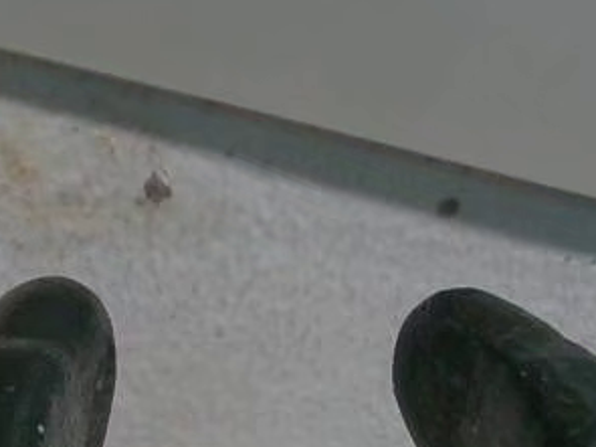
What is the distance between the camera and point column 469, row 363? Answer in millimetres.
The camera is 88mm from point column 469, row 363.
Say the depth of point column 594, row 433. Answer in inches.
The camera is 2.7in from point column 594, row 433.
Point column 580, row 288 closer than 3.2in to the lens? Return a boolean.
False
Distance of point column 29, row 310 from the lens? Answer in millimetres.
The depth is 87mm.
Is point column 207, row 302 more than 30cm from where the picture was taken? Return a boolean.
False
